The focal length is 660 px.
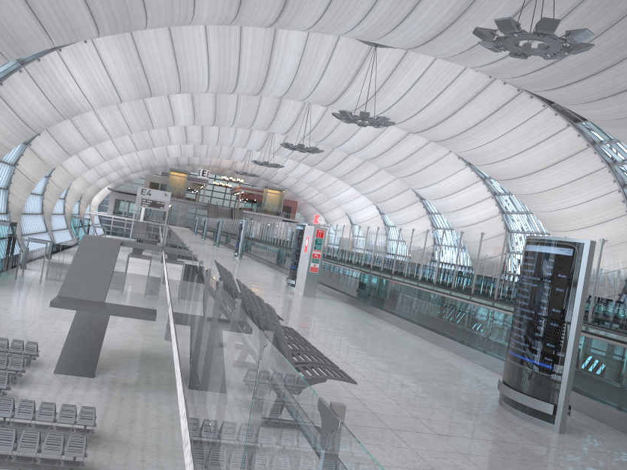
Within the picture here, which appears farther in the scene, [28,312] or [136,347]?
[28,312]

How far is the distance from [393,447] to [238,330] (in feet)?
7.88

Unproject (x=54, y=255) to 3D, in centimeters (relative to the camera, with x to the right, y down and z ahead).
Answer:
(-1917, 150, 4862)

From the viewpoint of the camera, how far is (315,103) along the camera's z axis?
51588 millimetres

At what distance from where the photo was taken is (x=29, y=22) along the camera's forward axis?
25.9 m

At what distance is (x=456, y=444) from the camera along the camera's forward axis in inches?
212

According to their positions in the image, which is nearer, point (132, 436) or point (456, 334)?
point (456, 334)

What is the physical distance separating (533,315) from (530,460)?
1915 mm

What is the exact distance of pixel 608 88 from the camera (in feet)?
107

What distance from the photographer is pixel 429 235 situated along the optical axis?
16.8 m

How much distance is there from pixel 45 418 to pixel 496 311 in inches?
515

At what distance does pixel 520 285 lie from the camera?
7.28 metres

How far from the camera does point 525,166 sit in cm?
5034

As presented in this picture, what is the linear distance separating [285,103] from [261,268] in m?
37.3

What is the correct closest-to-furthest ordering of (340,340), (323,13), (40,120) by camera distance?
(340,340) → (323,13) → (40,120)

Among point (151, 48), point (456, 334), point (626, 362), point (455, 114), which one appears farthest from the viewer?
point (455, 114)

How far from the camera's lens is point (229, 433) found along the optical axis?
284cm

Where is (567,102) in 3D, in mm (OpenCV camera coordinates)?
(13809, -7194, 36438)

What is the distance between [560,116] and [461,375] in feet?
133

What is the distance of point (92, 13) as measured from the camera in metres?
26.7

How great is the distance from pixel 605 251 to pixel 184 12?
23.5 metres

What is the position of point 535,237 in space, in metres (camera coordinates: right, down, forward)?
(2.34, 0.03, 7.07)

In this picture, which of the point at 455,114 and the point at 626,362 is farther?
the point at 455,114
